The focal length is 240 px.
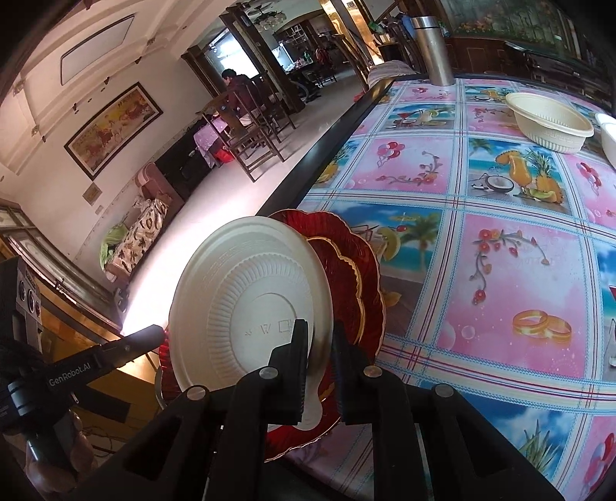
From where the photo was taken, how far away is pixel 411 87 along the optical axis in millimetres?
421

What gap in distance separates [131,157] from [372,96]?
175.16 inches

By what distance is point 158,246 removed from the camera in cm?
281.1

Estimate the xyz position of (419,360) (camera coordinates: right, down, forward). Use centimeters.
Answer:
(6.8, 6.1, 13.5)

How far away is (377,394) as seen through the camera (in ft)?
0.215

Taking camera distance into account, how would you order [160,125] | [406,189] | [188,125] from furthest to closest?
[188,125] → [160,125] → [406,189]

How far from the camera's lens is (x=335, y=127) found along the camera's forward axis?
416 millimetres

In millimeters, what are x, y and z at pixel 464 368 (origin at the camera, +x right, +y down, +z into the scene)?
(94, 64, 117)

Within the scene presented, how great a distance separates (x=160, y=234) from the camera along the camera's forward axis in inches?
119.20

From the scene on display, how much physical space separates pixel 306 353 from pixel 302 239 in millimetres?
63

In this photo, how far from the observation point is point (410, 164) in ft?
0.829

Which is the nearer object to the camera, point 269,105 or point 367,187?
point 367,187

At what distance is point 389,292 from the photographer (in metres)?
0.174

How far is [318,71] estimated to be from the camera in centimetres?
416.2

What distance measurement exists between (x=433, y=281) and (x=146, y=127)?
4973mm

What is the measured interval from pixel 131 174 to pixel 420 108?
4.549m

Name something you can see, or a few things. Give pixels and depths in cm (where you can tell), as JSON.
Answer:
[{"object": "colourful fruit-print cloth", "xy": [501, 238], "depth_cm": 15.2}, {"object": "cream bowl", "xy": [550, 123]}, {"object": "seated person", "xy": [238, 88]}]

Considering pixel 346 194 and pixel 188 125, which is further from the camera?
pixel 188 125
